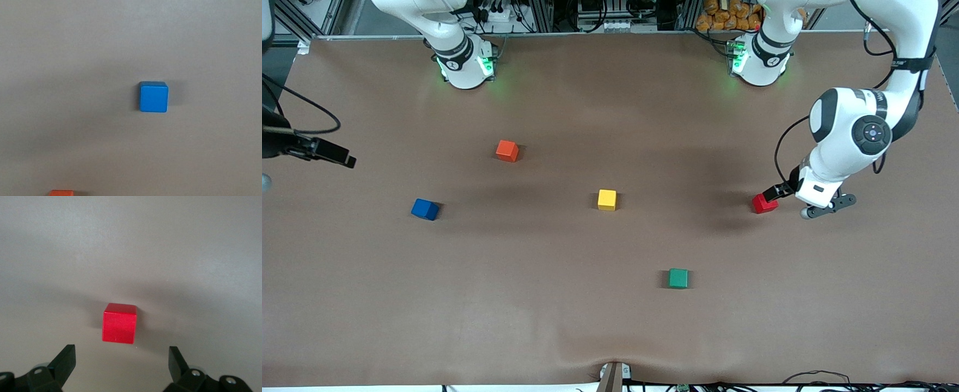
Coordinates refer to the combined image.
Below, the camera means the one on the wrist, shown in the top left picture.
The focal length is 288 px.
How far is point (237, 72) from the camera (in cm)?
55.1
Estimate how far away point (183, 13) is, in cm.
52.6
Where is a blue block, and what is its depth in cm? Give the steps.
Pixel: (154, 96)
Edge pixels: (153, 81), (153, 112)
Apparent size = 112 - 81 = 31 px
Actual size ≈ 5.9 cm
Depth = focal length · actual size / apparent size = 288 · 5.9 / 31 = 54.8 cm
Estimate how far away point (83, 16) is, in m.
0.53
